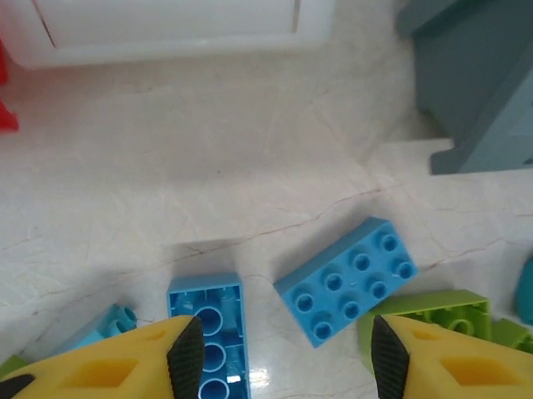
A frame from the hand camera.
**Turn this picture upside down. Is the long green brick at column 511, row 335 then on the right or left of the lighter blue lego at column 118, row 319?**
left

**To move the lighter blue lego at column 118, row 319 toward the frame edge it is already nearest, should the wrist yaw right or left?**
right

